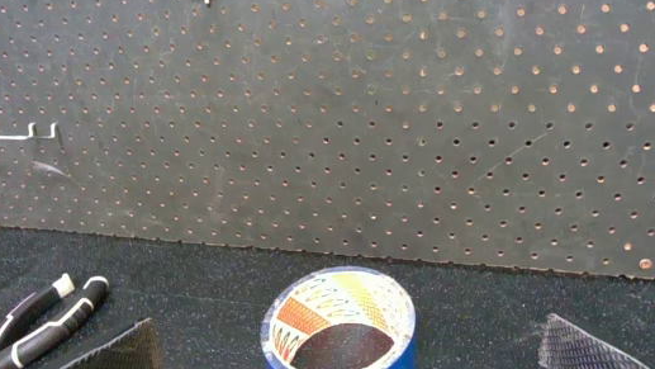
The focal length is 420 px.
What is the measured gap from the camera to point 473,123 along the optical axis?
0.296m

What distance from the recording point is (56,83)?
0.395 metres

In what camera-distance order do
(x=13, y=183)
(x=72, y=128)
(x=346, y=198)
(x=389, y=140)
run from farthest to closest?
(x=13, y=183) > (x=72, y=128) > (x=346, y=198) > (x=389, y=140)

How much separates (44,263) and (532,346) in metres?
0.432

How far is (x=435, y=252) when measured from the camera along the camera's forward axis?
33.9 cm

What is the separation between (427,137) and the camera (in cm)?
31.0

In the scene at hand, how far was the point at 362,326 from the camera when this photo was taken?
292 millimetres

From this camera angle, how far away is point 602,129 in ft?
0.891

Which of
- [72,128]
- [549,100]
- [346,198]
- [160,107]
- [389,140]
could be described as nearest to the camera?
[549,100]

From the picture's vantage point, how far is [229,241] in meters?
0.398

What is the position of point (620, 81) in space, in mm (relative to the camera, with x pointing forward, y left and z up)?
(260, -191, 67)

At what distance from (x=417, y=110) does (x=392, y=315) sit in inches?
5.78

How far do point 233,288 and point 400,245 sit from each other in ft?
0.471

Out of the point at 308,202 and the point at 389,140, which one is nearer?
the point at 389,140

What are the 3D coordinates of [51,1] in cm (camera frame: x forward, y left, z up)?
(36.9, 23.4, 15.5)

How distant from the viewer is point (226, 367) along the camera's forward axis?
0.277 m

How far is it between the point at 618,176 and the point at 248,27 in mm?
290

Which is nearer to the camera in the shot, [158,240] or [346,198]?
[346,198]

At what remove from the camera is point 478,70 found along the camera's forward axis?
11.17 inches

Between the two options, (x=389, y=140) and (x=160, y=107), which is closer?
(x=389, y=140)

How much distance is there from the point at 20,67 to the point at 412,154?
1.210 feet

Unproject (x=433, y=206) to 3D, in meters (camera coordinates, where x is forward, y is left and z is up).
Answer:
(0.326, -0.085, -0.017)

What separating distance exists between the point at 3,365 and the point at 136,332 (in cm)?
28.4
